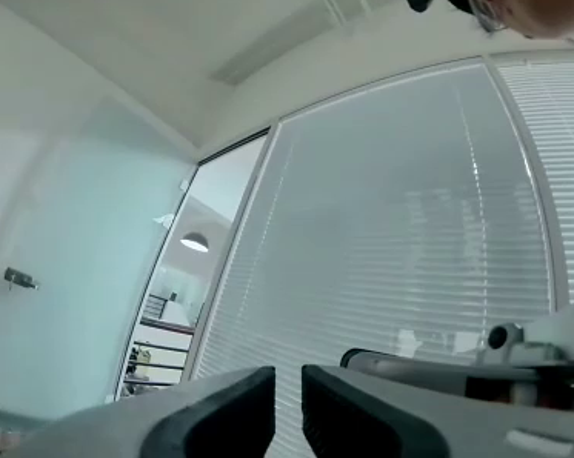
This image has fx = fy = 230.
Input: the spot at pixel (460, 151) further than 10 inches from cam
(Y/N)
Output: Y
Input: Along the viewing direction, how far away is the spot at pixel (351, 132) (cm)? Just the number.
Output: 97.6
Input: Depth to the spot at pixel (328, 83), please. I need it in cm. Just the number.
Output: 130.6
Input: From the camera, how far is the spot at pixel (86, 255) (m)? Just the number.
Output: 1.234
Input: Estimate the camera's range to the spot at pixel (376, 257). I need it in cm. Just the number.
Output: 64.6
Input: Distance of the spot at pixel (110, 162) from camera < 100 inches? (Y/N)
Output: Y
